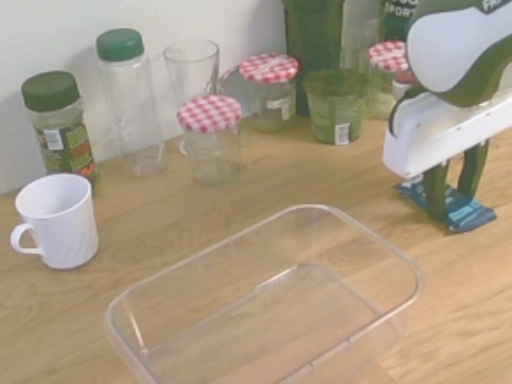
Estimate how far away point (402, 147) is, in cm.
69.8
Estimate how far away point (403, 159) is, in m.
0.703
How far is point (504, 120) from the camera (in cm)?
76.7
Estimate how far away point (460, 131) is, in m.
0.731
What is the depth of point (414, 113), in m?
0.687
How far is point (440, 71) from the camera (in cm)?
54.9
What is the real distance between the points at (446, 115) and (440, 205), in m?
0.127
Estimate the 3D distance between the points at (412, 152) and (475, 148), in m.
0.125
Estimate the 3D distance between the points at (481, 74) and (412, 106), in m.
0.163
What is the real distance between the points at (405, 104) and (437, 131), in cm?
5.5
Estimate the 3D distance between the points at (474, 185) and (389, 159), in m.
0.153
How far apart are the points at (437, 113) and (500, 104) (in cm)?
10.1
